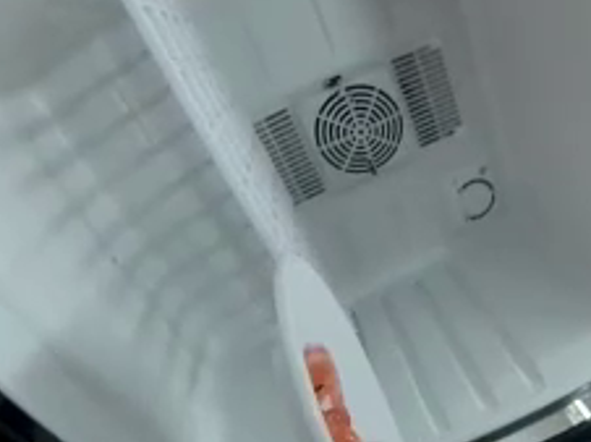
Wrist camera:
the fan vent at (362, 124) - width = 7.8 centimeters.
the fan vent at (362, 124) distance from lens = 33.8 centimeters.
